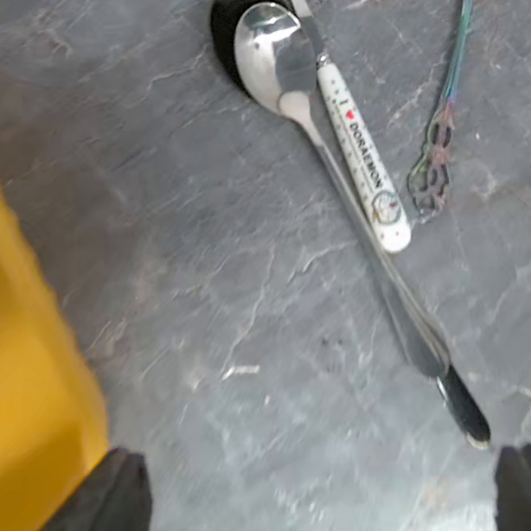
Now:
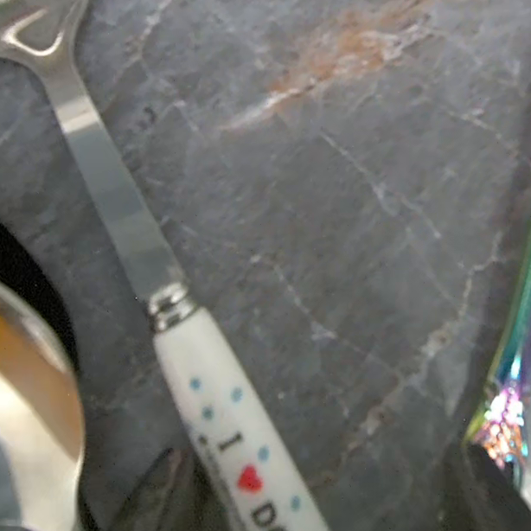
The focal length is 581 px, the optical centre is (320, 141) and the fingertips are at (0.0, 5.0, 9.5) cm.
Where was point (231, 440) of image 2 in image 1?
[343, 101]
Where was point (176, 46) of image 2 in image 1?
out of view
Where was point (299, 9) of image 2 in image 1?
out of view
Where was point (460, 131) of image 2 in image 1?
[429, 17]
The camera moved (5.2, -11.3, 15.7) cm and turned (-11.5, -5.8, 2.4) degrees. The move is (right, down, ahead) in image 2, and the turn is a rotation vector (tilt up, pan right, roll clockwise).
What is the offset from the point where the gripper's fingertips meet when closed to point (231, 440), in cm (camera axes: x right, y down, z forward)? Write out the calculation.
In image 1: (343, 101)
Lens distortion: small
Corrected for the turn = (343, 101) rotated by (11.5, 5.8, -2.4) degrees = (400, -23)
Parallax in y = -23 - 440 = -463 px
Pixels from centre = -23 - 141 = -164 px
Depth = (focal length · move down - pixels from centre · move ahead) / parallax = (581 · (-11.3) - (-164) · 15.7) / (-463) = (-6565.3 - (-2574.8)) / (-463) = -3990.5 / (-463) = 8.6 cm
Right of the camera ≈ -1.3 cm
Down from the camera ≈ 4.2 cm
Offset = (right, down, depth) - fingertips = (-1.3, 4.2, 8.6) - (0.0, 5.0, 9.5) = (-1.3, -0.8, -0.9) cm
Between the fingers? maybe
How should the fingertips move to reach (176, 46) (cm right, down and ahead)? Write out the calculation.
In image 1: out of view, so can't triangulate
Estimated depth ≈ 10.0 cm
Right of the camera = (x - centre x) · depth / focal length = (176 - 320) · 10.0 / 581 = -2.5 cm
Down from the camera = (y - centre y) · depth / focal length = (46 - 141) · 10.0 / 581 = -1.6 cm
Offset = (right, down, depth) - fingertips = (-2.5, -1.6, 10.0) - (0.0, 5.0, 9.5) = (-2.5, -6.6, 0.5) cm
Between the fingers? no
